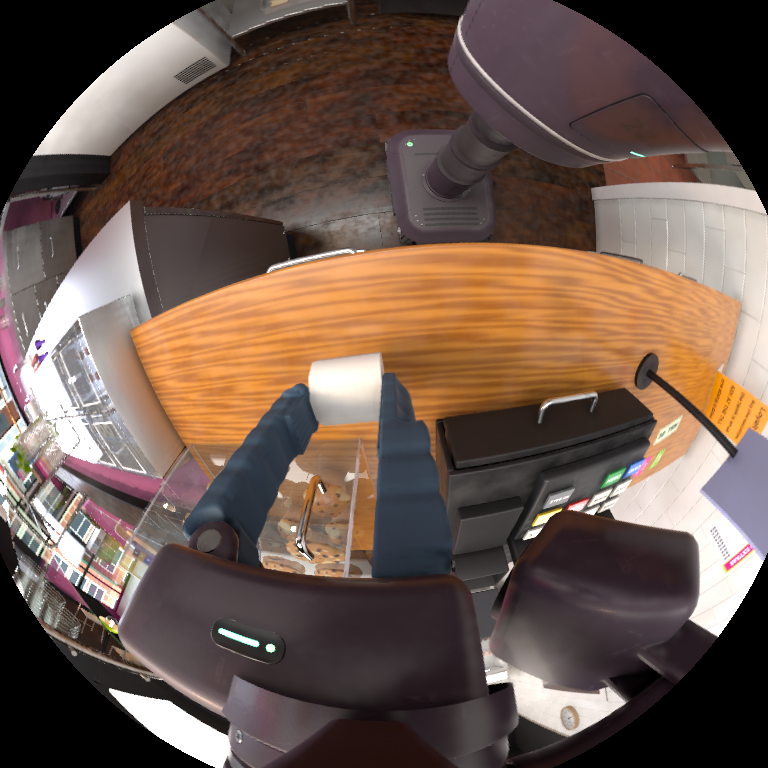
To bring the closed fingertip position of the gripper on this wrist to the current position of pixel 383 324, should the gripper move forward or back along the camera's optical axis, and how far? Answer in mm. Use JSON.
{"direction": "forward", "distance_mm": 92}

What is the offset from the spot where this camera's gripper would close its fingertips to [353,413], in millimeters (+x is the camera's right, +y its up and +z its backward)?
(-23, -13, 8)

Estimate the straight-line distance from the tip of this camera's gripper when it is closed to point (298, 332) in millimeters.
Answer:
159

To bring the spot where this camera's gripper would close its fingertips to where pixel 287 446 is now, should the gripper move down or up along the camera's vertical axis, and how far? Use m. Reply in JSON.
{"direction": "down", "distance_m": 0.031}

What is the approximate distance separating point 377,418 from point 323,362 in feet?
0.199

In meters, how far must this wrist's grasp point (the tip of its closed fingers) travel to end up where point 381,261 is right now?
0.151

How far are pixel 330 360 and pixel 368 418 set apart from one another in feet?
0.176

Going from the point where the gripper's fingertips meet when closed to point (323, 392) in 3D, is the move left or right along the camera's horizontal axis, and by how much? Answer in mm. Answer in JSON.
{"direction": "left", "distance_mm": 44}

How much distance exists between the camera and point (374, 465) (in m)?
0.403

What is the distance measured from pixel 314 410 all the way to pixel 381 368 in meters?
0.060

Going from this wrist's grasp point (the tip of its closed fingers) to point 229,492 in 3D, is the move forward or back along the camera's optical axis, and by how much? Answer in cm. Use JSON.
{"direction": "back", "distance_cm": 10.8}

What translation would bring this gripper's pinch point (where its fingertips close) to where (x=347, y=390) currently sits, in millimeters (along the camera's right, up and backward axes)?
(-26, 4, 14)

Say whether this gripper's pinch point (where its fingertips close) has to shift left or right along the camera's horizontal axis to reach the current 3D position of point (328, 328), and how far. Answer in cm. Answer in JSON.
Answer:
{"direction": "left", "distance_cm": 6.6}

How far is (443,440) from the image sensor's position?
12.26 inches

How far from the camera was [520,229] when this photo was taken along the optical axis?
961 mm

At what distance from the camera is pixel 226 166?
77.2 cm

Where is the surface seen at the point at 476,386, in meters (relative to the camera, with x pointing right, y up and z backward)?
(0.125, -0.003, -0.326)

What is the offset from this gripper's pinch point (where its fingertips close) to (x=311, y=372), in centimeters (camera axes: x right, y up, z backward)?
(-5.5, 1.7, 0.7)

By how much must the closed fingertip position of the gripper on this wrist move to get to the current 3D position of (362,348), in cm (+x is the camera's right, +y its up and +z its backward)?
(-2.6, 5.1, -10.7)

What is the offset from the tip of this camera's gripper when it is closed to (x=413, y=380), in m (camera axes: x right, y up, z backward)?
(0.038, 0.013, -0.129)
